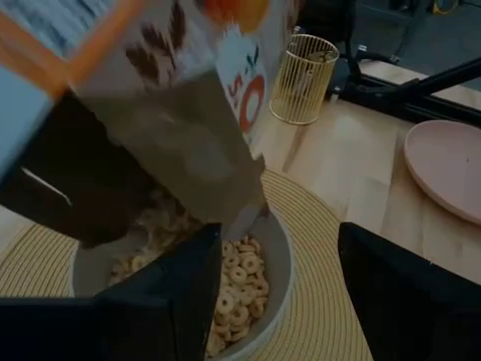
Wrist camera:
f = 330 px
depth reading for the bowl near (92, 261): 25.5 cm
the bowl near (92, 261) horizontal offset from tool tip: 14.0 cm to the left
the bowl near (92, 261) up/down from approach axis (gripper frame): 8.9 cm down
